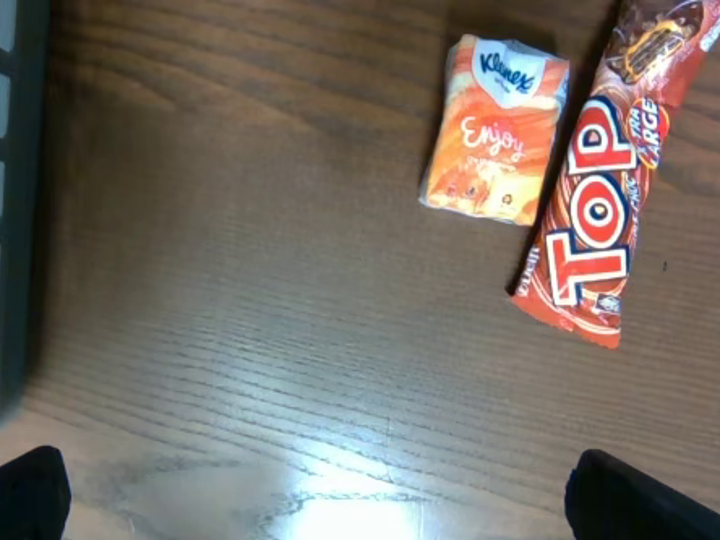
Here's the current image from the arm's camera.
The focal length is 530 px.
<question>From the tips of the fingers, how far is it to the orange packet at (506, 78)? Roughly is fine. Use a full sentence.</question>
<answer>Measured from the fingertips, the orange packet at (506, 78) is 0.20 m away.</answer>
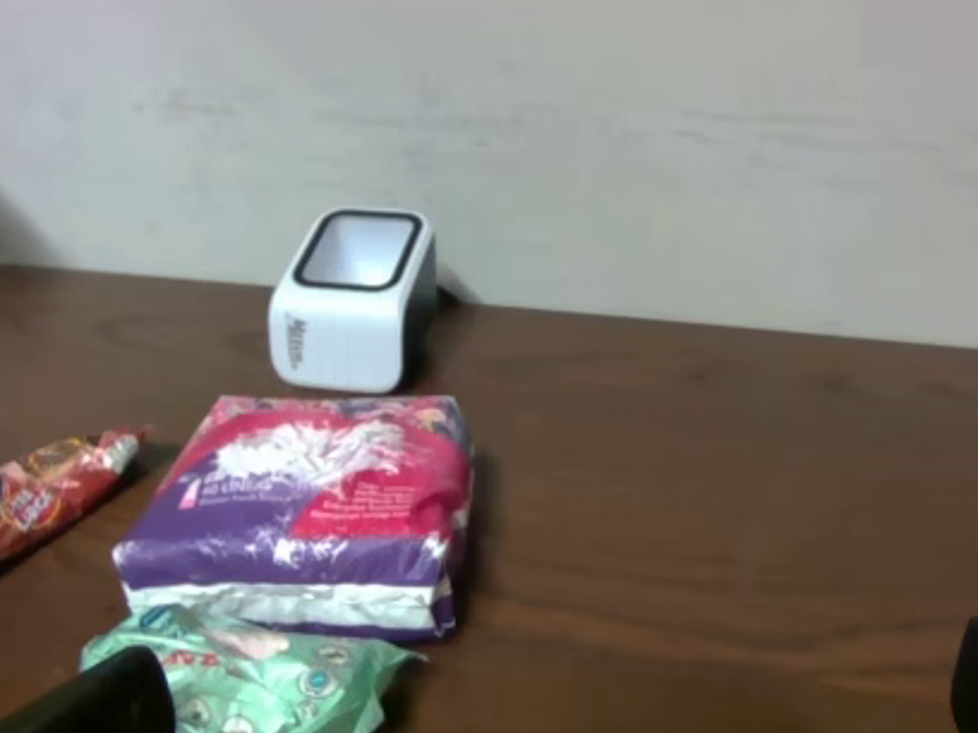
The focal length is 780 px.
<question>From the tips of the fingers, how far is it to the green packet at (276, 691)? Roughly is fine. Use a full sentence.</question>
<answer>Measured from the fingertips, the green packet at (276, 691) is 0.19 m away.</answer>
